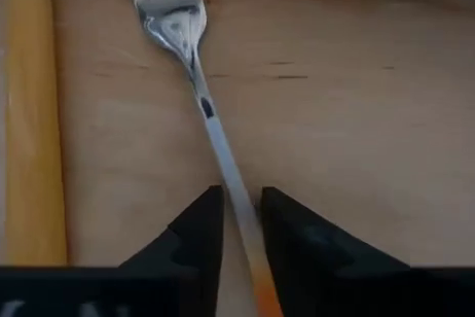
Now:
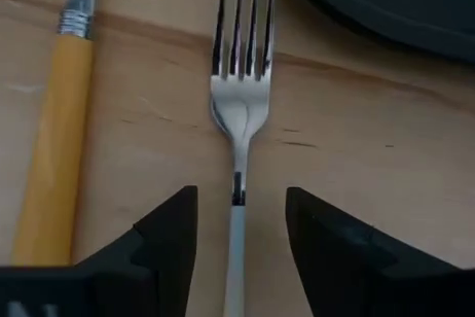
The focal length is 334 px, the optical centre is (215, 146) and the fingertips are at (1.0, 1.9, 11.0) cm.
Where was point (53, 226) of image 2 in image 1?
[42, 198]
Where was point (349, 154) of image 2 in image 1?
[344, 82]
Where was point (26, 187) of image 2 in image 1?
[7, 161]
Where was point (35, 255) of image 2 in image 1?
[29, 231]
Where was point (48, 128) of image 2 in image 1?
[19, 92]
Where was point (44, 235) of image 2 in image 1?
[34, 208]
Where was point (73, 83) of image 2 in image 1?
[35, 40]
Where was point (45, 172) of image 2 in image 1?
[24, 143]
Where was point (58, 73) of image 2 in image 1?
[17, 30]
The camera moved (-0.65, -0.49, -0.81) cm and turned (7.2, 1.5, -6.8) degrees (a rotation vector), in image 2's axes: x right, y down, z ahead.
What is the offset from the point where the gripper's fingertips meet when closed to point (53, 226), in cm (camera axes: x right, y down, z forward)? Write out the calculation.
Same point in image 1: (42, 198)
Lens distortion: small
Without the rotation = (42, 198) rotated by (-7.2, -1.5, 6.8) degrees = (19, 221)
Shift in x = 19 - 53 = -34 px
Pixels from centre = 19 - 215 = -196 px
Depth = (focal length * move right - pixels from centre * move ahead) / shift = (334 * (-0.65) - (-196) * (-0.81)) / (-34) = (-217.1 - 158.76) / (-34) = -375.86 / (-34) = 11.1 cm
Right of the camera = (x - centre x) * depth / focal length = (53 - 215) * 11.1 / 334 = -5.4 cm
Down from the camera = (y - centre y) * depth / focal length = (226 - 146) * 11.1 / 334 = 2.7 cm
Offset = (right, down, depth) - fingertips = (-5.4, 2.7, 11.1) - (1.0, 1.9, 11.0) = (-6.4, 0.8, 0.1) cm
Between the fingers? no
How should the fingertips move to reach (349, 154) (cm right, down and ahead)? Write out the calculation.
Same point in image 1: (344, 82)
Lens distortion: small
Without the rotation = (344, 82) rotated by (-7.2, -1.5, 6.8) degrees = (336, 140)
Shift in y = 140 - 154 = -14 px
Pixels from centre = 140 - 146 = -6 px
Depth = (focal length * move down - pixels from centre * move ahead) / shift = (334 * (-0.49) - (-6) * (-0.81)) / (-14) = (-163.66 - 4.86) / (-14) = -168.52 / (-14) = 12.0 cm
Right of the camera = (x - centre x) * depth / focal length = (349 - 215) * 12.0 / 334 = 4.8 cm
Down from the camera = (y - centre y) * depth / focal length = (154 - 146) * 12.0 / 334 = 0.3 cm
Offset = (right, down, depth) - fingertips = (4.8, 0.3, 12.0) - (1.0, 1.9, 11.0) = (3.8, -1.6, 1.0) cm
Between the fingers? no
